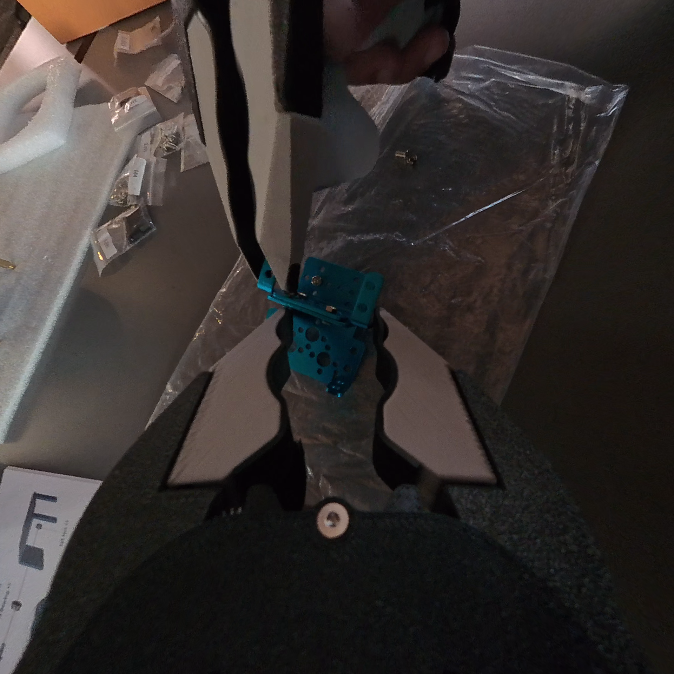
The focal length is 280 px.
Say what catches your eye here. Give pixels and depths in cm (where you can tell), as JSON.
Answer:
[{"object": "dark table", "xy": [620, 328], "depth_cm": 12.5}, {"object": "loose small screw", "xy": [405, 155], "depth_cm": 17.3}, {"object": "clear plastic bag", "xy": [474, 226]}, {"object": "blue anodised metal bracket assembly", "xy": [316, 349], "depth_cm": 14.3}]

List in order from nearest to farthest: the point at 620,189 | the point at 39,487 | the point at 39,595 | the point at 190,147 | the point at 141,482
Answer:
1. the point at 141,482
2. the point at 620,189
3. the point at 39,595
4. the point at 39,487
5. the point at 190,147

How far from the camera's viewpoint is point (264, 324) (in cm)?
11.7

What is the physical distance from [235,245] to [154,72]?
23.1 centimetres

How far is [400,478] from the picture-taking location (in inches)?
2.83

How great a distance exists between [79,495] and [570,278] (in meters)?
0.307

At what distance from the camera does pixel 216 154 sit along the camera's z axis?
12.1cm

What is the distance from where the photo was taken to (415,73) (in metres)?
0.137

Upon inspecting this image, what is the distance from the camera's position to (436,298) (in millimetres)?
150

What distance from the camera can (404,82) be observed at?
0.139m

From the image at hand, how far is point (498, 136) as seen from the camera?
0.534 feet

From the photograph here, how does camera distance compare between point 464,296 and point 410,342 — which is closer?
point 410,342

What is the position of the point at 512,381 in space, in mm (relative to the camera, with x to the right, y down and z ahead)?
(82, 20, 131)

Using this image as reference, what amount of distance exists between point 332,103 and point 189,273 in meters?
0.148

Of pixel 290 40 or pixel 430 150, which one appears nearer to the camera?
pixel 290 40

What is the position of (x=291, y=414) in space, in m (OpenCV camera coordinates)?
(-0.025, 0.043, 0.156)

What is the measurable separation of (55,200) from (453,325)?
35.8cm

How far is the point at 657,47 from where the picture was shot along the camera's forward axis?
0.150 meters
